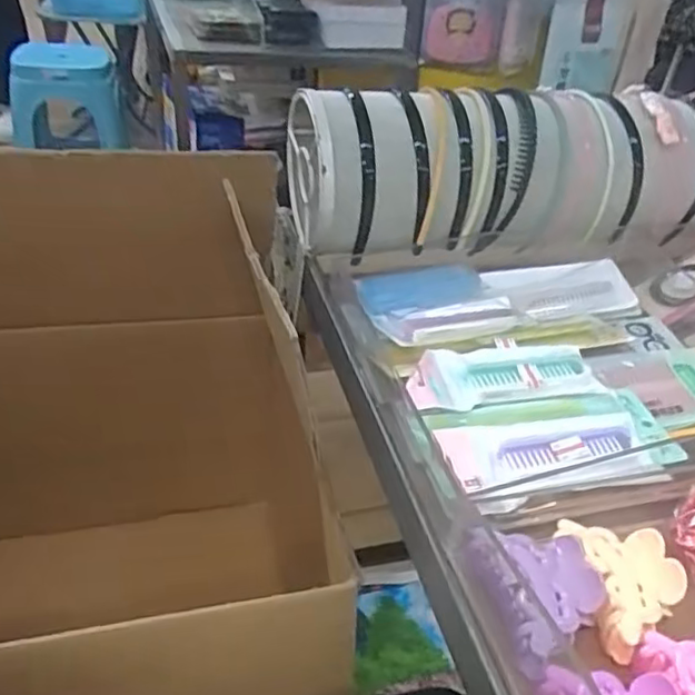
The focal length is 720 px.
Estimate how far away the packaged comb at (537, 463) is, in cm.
45.2
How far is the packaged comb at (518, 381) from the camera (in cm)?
51.3
